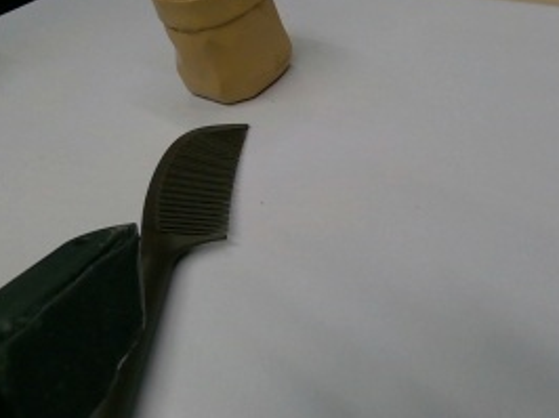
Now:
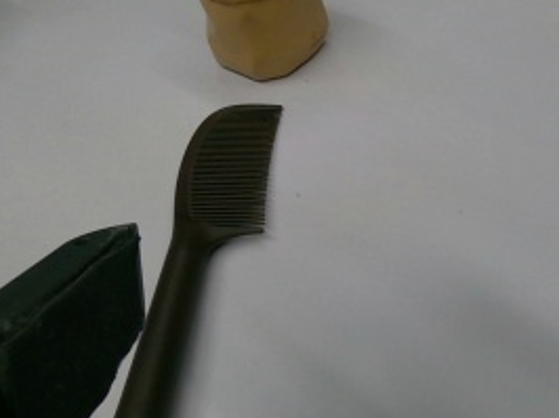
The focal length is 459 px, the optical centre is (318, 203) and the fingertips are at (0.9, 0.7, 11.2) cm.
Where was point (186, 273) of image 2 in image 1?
[152, 280]
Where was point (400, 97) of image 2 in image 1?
[361, 109]
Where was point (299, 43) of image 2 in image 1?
[262, 65]
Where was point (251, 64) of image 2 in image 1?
[217, 88]
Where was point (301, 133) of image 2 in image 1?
[267, 147]
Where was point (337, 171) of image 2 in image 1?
[300, 179]
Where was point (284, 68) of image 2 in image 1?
[250, 90]
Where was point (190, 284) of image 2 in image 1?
[155, 290]
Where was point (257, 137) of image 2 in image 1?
[224, 153]
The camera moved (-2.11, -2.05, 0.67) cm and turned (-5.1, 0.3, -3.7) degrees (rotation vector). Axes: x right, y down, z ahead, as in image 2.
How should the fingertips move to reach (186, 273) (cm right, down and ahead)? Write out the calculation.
In image 1: (152, 280)
Lens distortion: small
With the camera's turn undone = (152, 280) rotated by (5.1, -0.3, 3.7) degrees = (148, 228)
Shift in y = 228 - 273 = -45 px
Pixels from centre = 228 - 203 = 25 px
Depth = (focal length · move down - pixels from centre · move ahead) / shift = (459 · (-2.05) - 25 · 0.67) / (-45) = (-940.95 - 16.75) / (-45) = -957.7 / (-45) = 21.3 cm
Right of the camera = (x - centre x) · depth / focal length = (186 - 318) · 21.3 / 459 = -6.1 cm
Down from the camera = (y - centre y) · depth / focal length = (273 - 203) · 21.3 / 459 = 3.2 cm
Offset = (right, down, depth) - fingertips = (-6.1, 3.2, 21.3) - (0.9, 0.7, 11.2) = (-7.0, 2.5, 10.1) cm
Would closing now pinch that exact spot? no
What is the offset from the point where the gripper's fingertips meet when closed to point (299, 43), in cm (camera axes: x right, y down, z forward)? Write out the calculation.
In image 1: (262, 65)
Lens distortion: small
With the camera's turn undone = (262, 65) rotated by (5.1, -0.3, 3.7) degrees = (268, 15)
Shift in x = 268 - 299 = -31 px
Pixels from centre = 268 - 318 = -50 px
Depth = (focal length · move right - pixels from centre · move ahead) / shift = (459 · (-2.11) - (-50) · 0.67) / (-31) = (-968.49 - (-33.5)) / (-31) = -934.99 / (-31) = 30.2 cm
Right of the camera = (x - centre x) · depth / focal length = (299 - 318) · 30.2 / 459 = -1.3 cm
Down from the camera = (y - centre y) · depth / focal length = (43 - 203) · 30.2 / 459 = -10.5 cm
Offset = (right, down, depth) - fingertips = (-1.3, -10.5, 30.2) - (0.9, 0.7, 11.2) = (-2.2, -11.2, 19.0) cm
Would closing now pinch that exact spot? no
